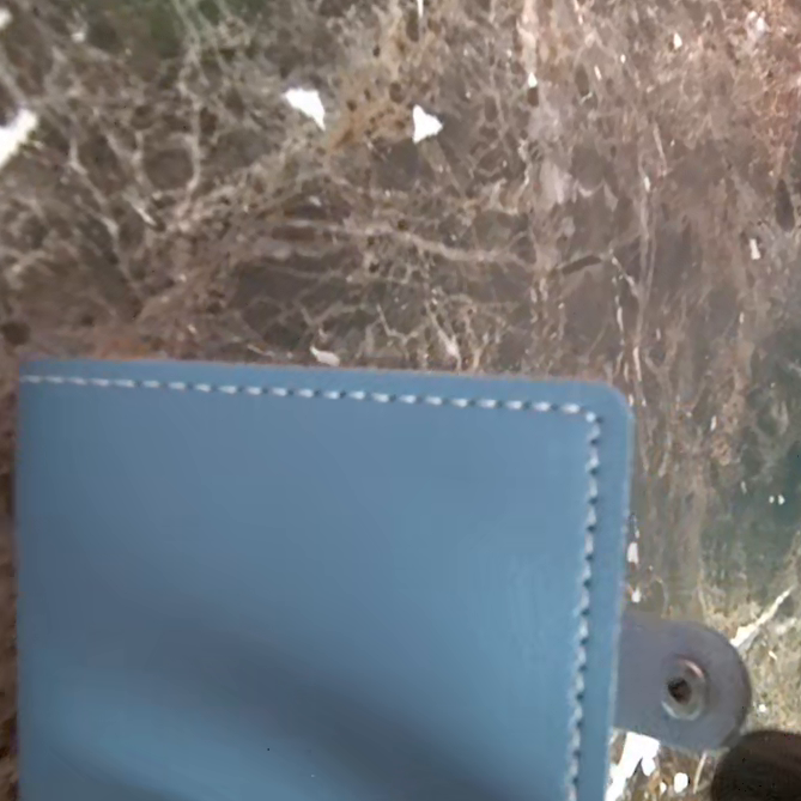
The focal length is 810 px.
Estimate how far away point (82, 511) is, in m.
0.091
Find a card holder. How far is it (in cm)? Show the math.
Location: (292, 595)
Endpoints: (20, 792), (605, 792)
Apparent span = 605 - 20 = 585 px
True span ≈ 6.7 cm
Depth = focal length · true span / apparent span = 810 · 6.7 / 585 = 9.3 cm
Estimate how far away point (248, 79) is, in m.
0.125
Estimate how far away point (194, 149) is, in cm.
11.8
